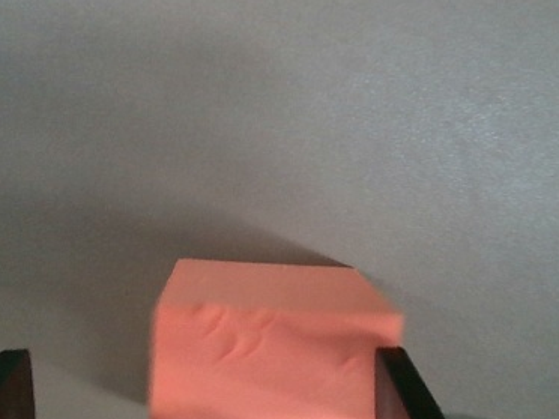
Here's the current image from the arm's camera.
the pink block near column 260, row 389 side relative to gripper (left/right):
Right.
